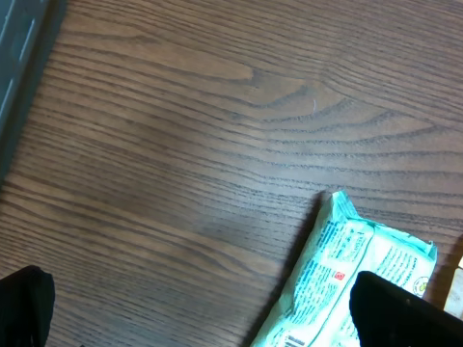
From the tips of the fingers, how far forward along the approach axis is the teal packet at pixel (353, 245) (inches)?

The teal packet at pixel (353, 245) is 3.0 inches ahead.

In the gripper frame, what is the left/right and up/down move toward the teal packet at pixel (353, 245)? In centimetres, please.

The sideways and vertical offset from the gripper's axis to the teal packet at pixel (353, 245) is 9.1 centimetres to the right and 4.6 centimetres down.

